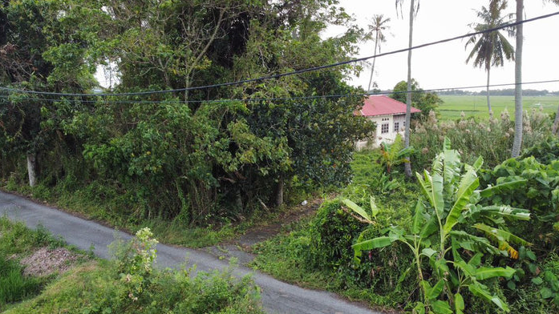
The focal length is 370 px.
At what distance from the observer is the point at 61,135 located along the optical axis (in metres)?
12.5

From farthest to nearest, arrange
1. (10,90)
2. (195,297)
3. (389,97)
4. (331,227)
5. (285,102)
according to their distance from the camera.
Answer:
(389,97) → (10,90) → (285,102) → (331,227) → (195,297)

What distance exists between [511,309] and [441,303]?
1.08 meters

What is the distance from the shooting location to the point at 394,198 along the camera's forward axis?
38.1 ft

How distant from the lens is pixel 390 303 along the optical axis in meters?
5.96

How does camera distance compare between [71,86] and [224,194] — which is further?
[71,86]

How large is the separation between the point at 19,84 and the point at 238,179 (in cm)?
758

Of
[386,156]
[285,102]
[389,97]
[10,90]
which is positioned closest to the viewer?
[285,102]

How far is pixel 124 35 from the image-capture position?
833 cm

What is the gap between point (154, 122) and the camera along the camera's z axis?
8497 mm

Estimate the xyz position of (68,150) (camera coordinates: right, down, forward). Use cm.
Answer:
(-737, -21, 1303)

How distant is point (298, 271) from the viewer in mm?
7261

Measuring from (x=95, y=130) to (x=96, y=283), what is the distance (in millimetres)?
5809

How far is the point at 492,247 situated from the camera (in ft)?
18.0

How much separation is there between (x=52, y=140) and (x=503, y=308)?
13.9 metres

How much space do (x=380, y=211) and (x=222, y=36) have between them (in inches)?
227

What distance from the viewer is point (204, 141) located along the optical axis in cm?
827

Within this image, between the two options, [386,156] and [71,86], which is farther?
[386,156]

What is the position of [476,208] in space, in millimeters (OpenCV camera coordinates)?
(3011, 788, 5721)

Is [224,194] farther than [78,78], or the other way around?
[78,78]

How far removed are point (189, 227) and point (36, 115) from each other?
7.13 metres

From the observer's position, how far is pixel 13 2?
11250 millimetres

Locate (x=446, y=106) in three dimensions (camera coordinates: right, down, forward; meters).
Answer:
(26.19, -7.88, 58.50)
